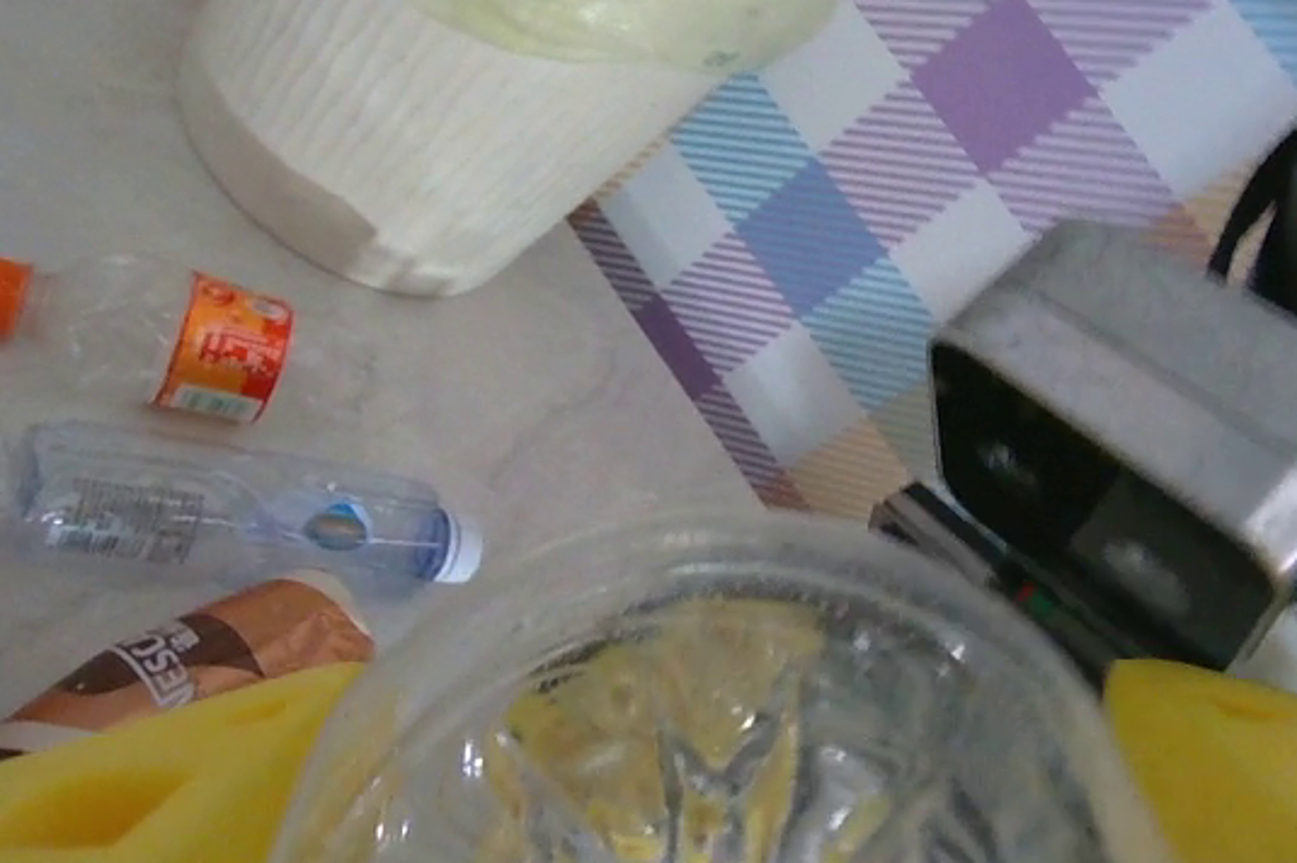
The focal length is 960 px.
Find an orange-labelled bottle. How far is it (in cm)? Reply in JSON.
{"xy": [197, 338], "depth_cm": 38.7}
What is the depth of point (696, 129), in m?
0.731
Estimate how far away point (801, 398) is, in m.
0.744
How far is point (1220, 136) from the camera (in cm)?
57.7
